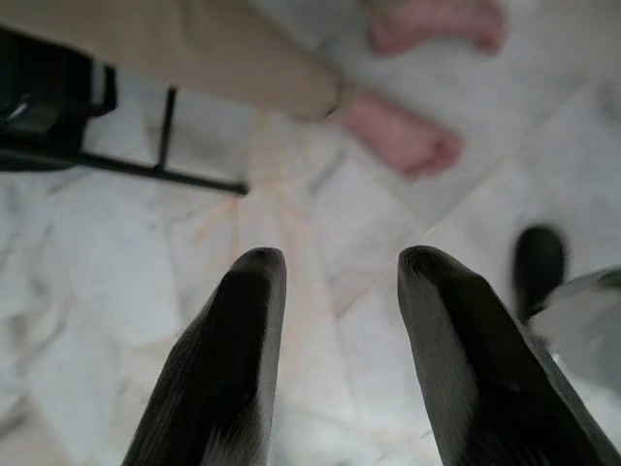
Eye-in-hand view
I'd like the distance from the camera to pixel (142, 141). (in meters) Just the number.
0.840
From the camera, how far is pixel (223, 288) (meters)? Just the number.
0.072
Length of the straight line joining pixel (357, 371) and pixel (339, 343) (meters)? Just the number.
0.056
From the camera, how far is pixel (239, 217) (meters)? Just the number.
0.762
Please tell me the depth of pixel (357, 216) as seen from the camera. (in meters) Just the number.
0.671
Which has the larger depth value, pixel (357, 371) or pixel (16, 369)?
pixel (16, 369)
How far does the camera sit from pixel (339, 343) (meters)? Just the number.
0.676
